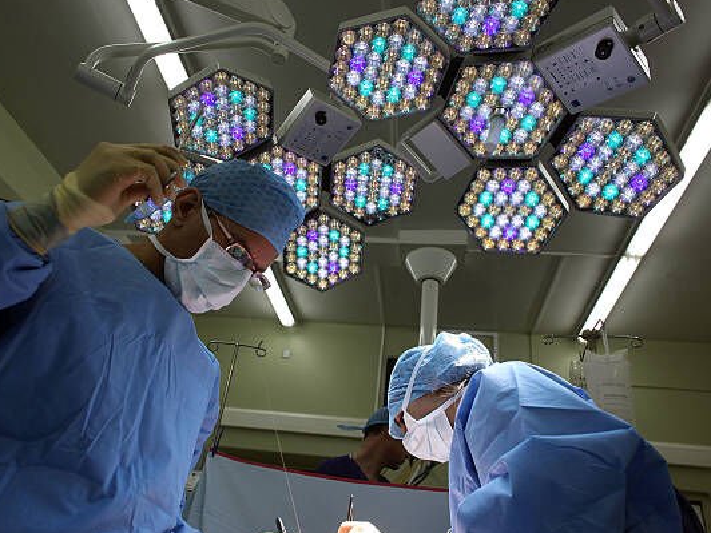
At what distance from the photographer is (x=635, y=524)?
2.98ft

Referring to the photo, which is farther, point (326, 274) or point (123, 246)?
point (326, 274)

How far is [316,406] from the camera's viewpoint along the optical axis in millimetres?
3982

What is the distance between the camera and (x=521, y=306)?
384cm

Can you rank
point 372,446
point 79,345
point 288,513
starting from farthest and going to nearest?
point 372,446, point 288,513, point 79,345

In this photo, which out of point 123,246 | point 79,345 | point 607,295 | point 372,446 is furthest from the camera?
point 607,295

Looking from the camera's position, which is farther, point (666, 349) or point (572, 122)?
point (666, 349)

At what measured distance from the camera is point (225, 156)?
206cm

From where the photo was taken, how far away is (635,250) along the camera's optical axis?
122 inches

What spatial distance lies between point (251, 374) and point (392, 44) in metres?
2.96

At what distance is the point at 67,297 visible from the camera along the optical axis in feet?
3.16

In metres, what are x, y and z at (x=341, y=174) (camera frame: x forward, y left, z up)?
(2.15, 0.05, 0.35)

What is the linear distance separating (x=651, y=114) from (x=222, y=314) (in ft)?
11.1

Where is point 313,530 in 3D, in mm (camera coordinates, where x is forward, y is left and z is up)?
(2258, 170, -1064)

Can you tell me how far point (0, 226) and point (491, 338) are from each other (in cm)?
372

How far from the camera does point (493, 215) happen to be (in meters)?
2.18

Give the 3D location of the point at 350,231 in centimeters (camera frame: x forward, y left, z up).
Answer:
(237, 2, 15)

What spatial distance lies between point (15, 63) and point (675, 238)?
3.40 m

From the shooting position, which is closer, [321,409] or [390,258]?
[390,258]

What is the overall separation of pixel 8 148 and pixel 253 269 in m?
2.12

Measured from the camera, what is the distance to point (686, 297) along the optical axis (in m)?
3.51

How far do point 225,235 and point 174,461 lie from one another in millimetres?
519

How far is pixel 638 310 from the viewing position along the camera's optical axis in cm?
371
